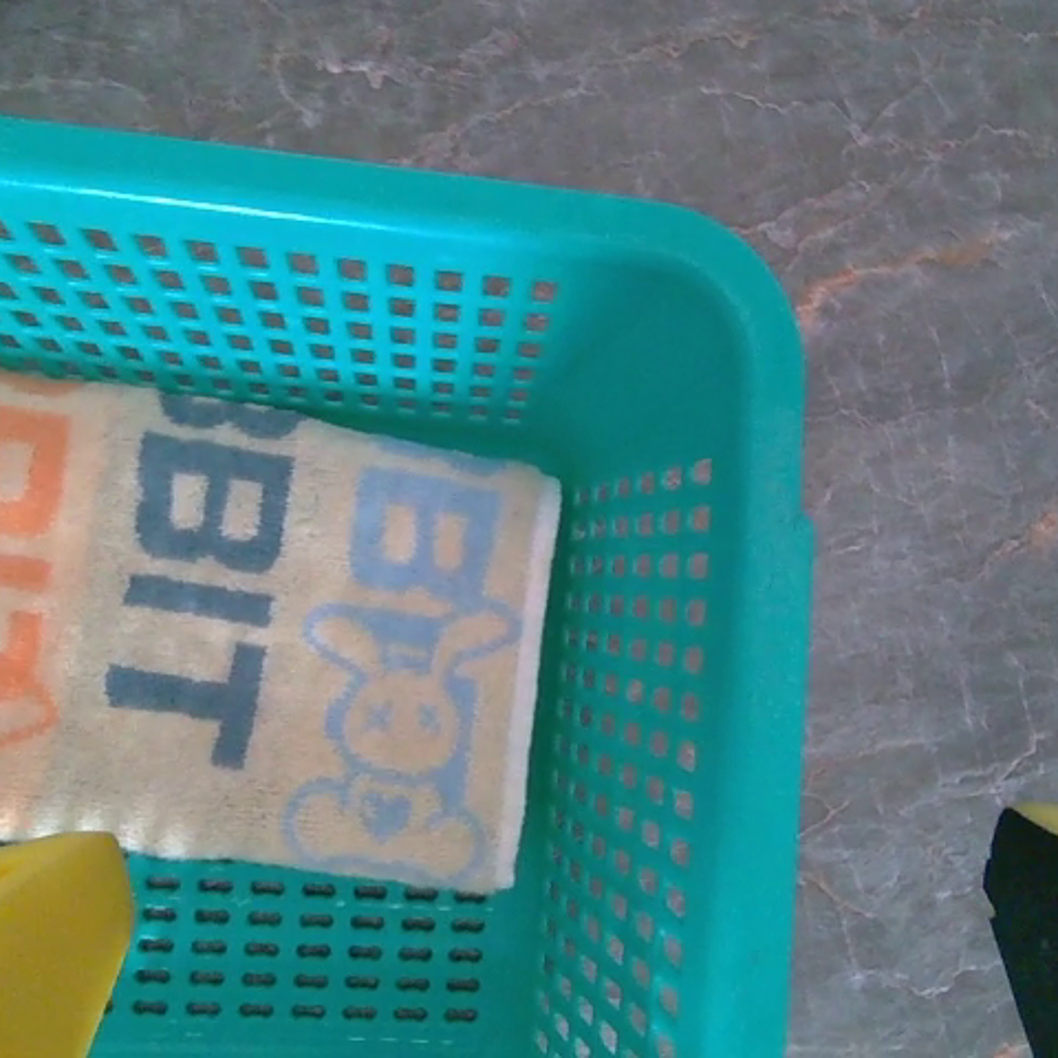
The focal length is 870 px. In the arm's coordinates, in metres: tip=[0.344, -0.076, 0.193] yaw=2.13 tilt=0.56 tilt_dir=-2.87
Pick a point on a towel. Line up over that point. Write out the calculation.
Towel: pixel (192, 627)
Going straight down, the gripper lands at: (467, 702)
Gap right in the image: about -0.076 m
Gap up in the image: about 0.023 m
Image right, in the arm's axes = (cos(yaw), sin(yaw)) = (cos(2.13), sin(2.13)) = (-0.531, 0.848)
Image up, in the arm's axes = (-sin(yaw), cos(yaw)) = (-0.848, -0.531)
Move = gap right * image right + gap up * image up = -0.076 * (-0.531, 0.848) + 0.023 * (-0.848, -0.531) = (0.021, -0.077) m
Target = tip + move = (0.344, -0.076) + (0.021, -0.077) = (0.365, -0.153) m
Distance to move = sqrt(0.021^2 + (-0.077)^2) = 0.080 m
Lined up before the move (within 0.02 m)? 0.080 >= 0.02, so no
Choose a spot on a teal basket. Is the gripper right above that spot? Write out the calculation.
Teal basket: pixel (600, 340)
Going straight down, the gripper lands at: (467, 702)
Gap right in the image: about 0.029 m
Gap up in the image: about 0.090 m
Image right, in the arm's axes = (cos(yaw), sin(yaw)) = (cos(2.13), sin(2.13)) = (-0.531, 0.848)
Image up, in the arm's axes = (-sin(yaw), cos(yaw)) = (-0.848, -0.531)
Move = gap right * image right + gap up * image up = 0.029 * (-0.531, 0.848) + 0.090 * (-0.848, -0.531) = (-0.092, -0.023) m
Target = tip + move = (0.344, -0.076) + (-0.092, -0.023) = (0.252, -0.099) m
Distance to move = sqrt((-0.092)^2 + (-0.023)^2) = 0.095 m
Lined up (within 0.02 m)? 0.095 >= 0.02, so no
